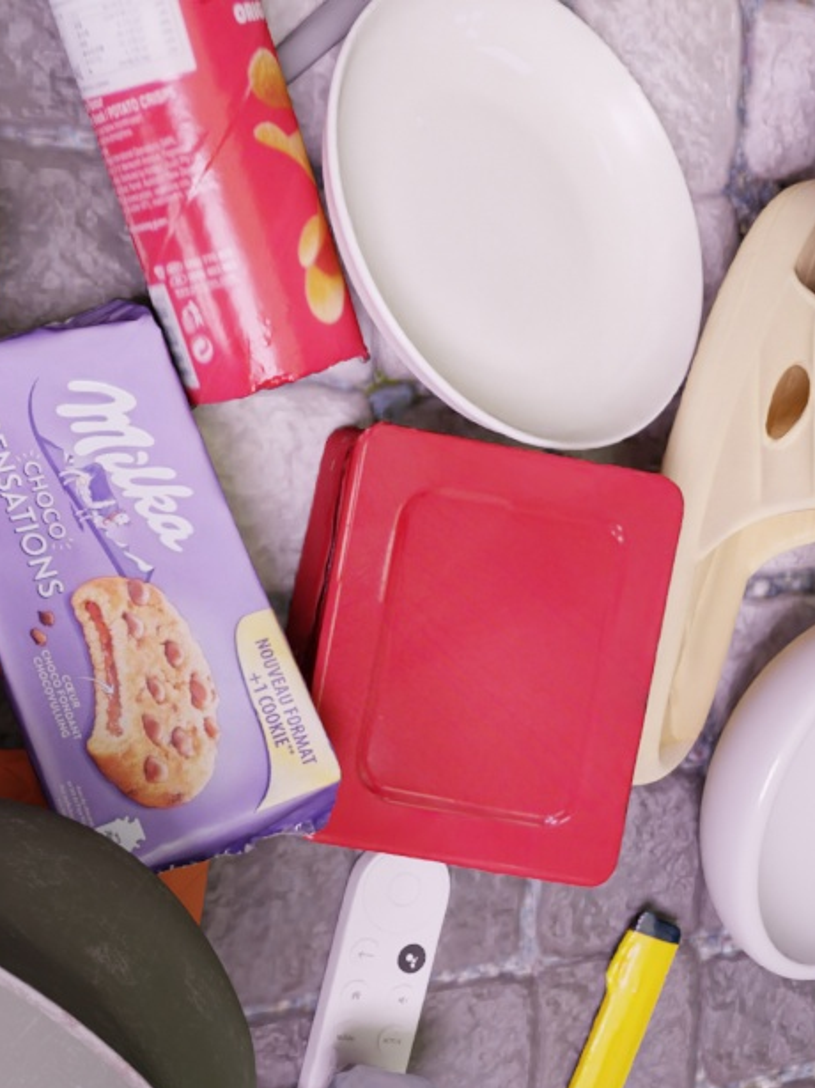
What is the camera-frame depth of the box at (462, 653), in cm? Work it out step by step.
Edge pixels: (506, 445), (429, 862)
Actual size parallel to the image plane ≈ 15.9 cm
Size in pixels = sqrt((506 - 429)^2 + (862 - 445)^2) = 424 px
Focal length ≈ 1630 px
Depth = focal length * actual size / size in pixels = 1630 * 15.9 / 424 = 61.1 cm
